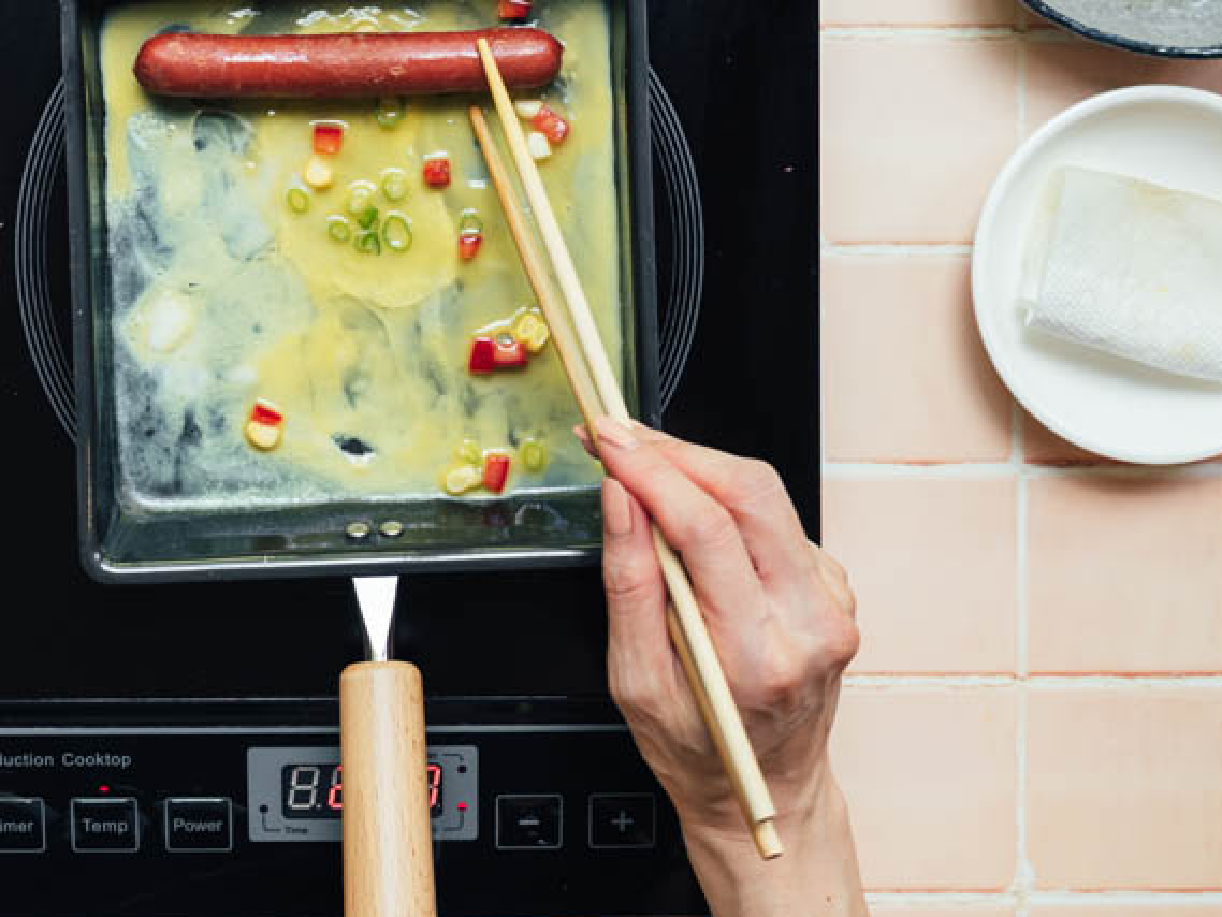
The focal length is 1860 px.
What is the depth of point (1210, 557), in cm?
58.9
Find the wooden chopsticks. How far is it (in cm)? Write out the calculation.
Pixel: (606, 400)
Edge pixels: (477, 46), (774, 857)
Size in the image = √((774 - 477)² + (857 - 46)²) = 864 px
Physical size ≈ 22.4 cm
Depth = focal length · physical size / size in the image = 1860 · 22.4 / 864 = 48.2 cm
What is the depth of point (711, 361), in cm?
55.0
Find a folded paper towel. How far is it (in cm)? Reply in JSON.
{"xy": [1152, 273], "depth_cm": 56.7}
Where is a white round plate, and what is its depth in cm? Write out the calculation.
Pixel: (1190, 166)
Edge pixels: (1117, 458), (1212, 93)
Size in the image = √((1212 - 1117)² + (458 - 93)²) = 377 px
Physical size ≈ 11.6 cm
Depth = focal length · physical size / size in the image = 1860 · 11.6 / 377 = 57.2 cm
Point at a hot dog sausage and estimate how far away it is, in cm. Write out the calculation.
Pixel: (342, 63)
Edge pixels: (136, 67), (557, 59)
Size in the image = √((557 - 136)² + (67 - 59)²) = 421 px
Physical size ≈ 11.6 cm
Depth = focal length · physical size / size in the image = 1860 · 11.6 / 421 = 51.2 cm
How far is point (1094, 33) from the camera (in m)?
0.56
